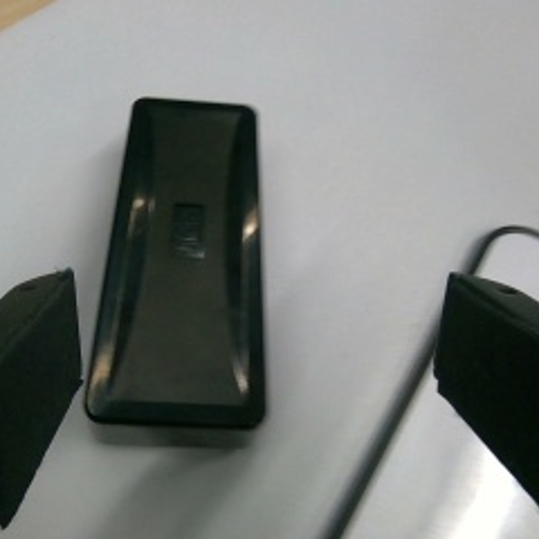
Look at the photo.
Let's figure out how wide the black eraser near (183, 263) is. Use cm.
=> roughly 4.8 cm
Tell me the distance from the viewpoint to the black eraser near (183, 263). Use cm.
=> About 15.3 cm from the camera.
